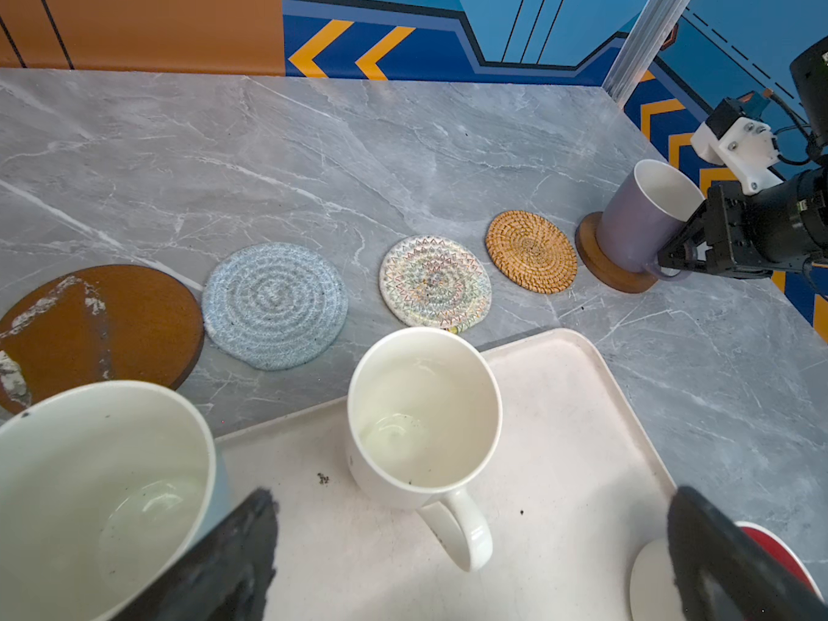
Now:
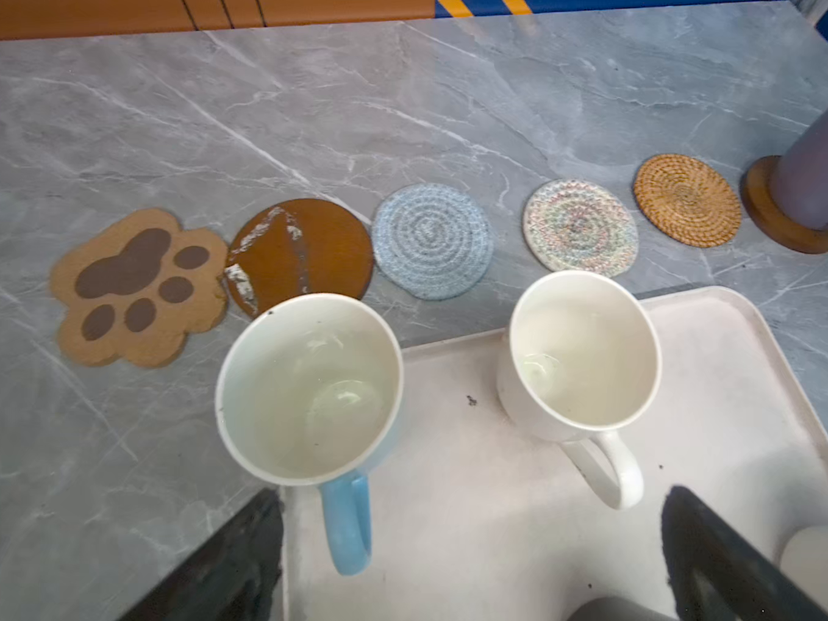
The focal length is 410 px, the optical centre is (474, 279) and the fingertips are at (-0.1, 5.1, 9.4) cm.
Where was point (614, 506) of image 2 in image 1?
[466, 568]
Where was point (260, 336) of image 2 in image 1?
[6, 448]
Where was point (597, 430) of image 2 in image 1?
[443, 491]
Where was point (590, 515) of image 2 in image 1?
[454, 581]
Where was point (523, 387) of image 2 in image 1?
[363, 457]
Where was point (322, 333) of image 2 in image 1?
[115, 430]
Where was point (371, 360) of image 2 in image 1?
[182, 455]
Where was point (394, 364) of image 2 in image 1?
[205, 457]
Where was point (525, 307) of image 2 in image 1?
[364, 371]
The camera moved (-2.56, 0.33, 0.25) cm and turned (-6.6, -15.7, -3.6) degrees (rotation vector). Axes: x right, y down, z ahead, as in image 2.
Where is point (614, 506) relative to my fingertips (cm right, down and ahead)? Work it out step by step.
Same point in image 1: (466, 568)
Lens distortion: small
Corrected for the turn = (466, 568) rotated by (6.6, 15.7, 3.6) degrees = (561, 511)
Parallax in x = 561 − 614 = -53 px
Pixels from centre = 561 − 474 = 87 px
Depth = (focal length × move right − pixels from centre × move ahead) ÷ parallax = (410 × (-2.56) − 87 × 0.25) ÷ (-53) = (-1049.6 − 21.75) ÷ (-53) = -1071.35 ÷ (-53) = 20.2 cm
Right of the camera ≈ 6.9 cm
Down from the camera ≈ 10.5 cm
From the fingertips = (right, down, depth) − fingertips = (6.9, 10.5, 20.2) − (-0.1, 5.1, 9.4) = (7.0, 5.4, 10.8) cm
Between the fingers? no
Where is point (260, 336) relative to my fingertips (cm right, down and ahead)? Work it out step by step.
Same point in image 1: (6, 448)
Lens distortion: small
Corrected for the turn = (6, 448) rotated by (6.6, 15.7, 3.6) degrees = (210, 346)
Parallax in x = 210 − 260 = -50 px
Pixels from centre = 210 − 474 = -264 px
Depth = (focal length × move right − pixels from centre × move ahead) ÷ parallax = (410 × (-2.56) − (-264) × 0.25) ÷ (-50) = (-1049.6 − (-66)) ÷ (-50) = -983.6 ÷ (-50) = 19.7 cm
Right of the camera = (x − centre x) × depth ÷ focal length = (260 − 474) × 19.7 ÷ 410 = -10.3 cm
Down from the camera = (y − centre y) × depth ÷ focal length = (336 − 279) × 19.7 ÷ 410 = 2.7 cm
From the fingertips = (right, down, depth) − fingertips = (-10.3, 2.7, 19.7) − (-0.1, 5.1, 9.4) = (-10.2, -2.4, 10.3) cm
Between the fingers? no
